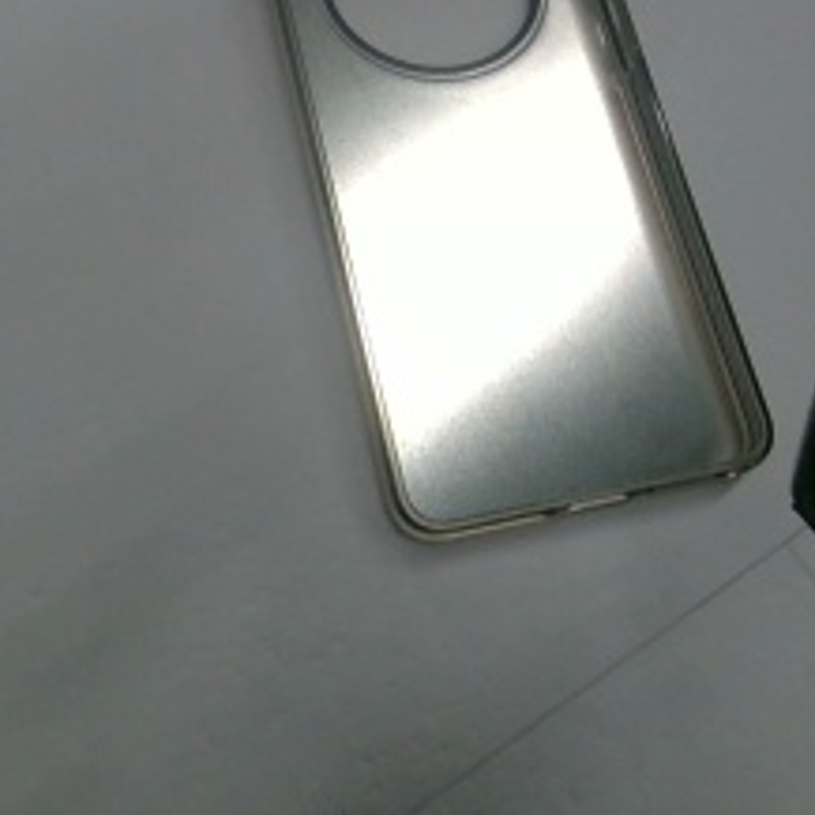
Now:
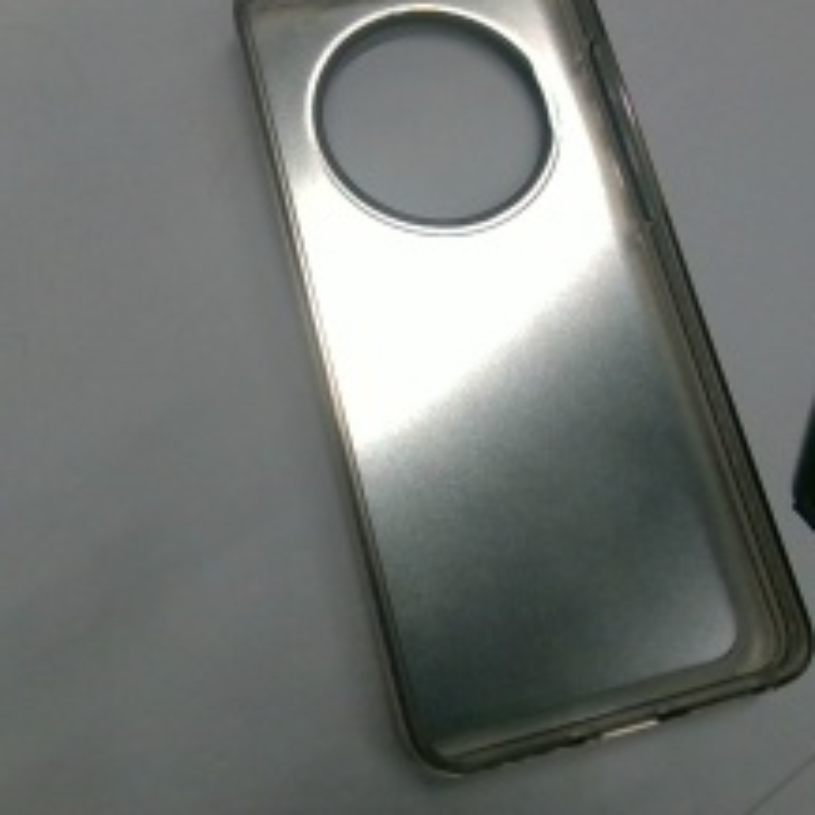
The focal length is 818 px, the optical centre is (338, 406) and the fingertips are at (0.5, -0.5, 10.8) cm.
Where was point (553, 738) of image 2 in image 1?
[529, 510]
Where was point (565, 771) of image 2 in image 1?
[540, 549]
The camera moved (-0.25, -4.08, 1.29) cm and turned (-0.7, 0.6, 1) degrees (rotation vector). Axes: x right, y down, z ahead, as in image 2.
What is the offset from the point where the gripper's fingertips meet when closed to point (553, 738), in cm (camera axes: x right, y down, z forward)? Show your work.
Same point in image 1: (529, 510)
Lens distortion: small
Corrected for the turn = (529, 510) rotated by (0.7, -0.6, -1) degrees = (521, 496)
Shift in y = 496 − 738 = -242 px
Pixels from centre = 496 − 406 = 90 px
Depth = (focal length × move down − pixels from centre × move ahead) / shift = (818 × (-4.08) − 90 × 1.29) / (-242) = (-3337.44 − 116.1) / (-242) = -3453.54 / (-242) = 14.3 cm
Right of the camera = (x − centre x) × depth / focal length = (553 − 338) × 14.3 / 818 = 3.8 cm
Down from the camera = (y − centre y) × depth / focal length = (738 − 406) × 14.3 / 818 = 5.8 cm
From the fingertips = (right, down, depth) − fingertips = (3.8, 5.8, 14.3) − (0.5, -0.5, 10.8) = (3.3, 6.3, 3.5) cm
Between the fingers? no
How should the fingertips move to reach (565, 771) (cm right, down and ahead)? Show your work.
Same point in image 1: (540, 549)
Lens distortion: small
Corrected for the turn = (540, 549) rotated by (0.7, -0.6, -1) degrees = (533, 535)
Shift in y = 535 − 771 = -236 px
Pixels from centre = 535 − 406 = 129 px
Depth = (focal length × move down − pixels from centre × move ahead) / shift = (818 × (-4.08) − 129 × 1.29) / (-236) = (-3337.44 − 166.41) / (-236) = -3503.85 / (-236) = 14.8 cm
Right of the camera = (x − centre x) × depth / focal length = (565 − 338) × 14.8 / 818 = 4.1 cm
Down from the camera = (y − centre y) × depth / focal length = (771 − 406) × 14.8 / 818 = 6.6 cm
From the fingertips = (right, down, depth) − fingertips = (4.1, 6.6, 14.8) − (0.5, -0.5, 10.8) = (3.6, 7.1, 4.0) cm
Between the fingers? no
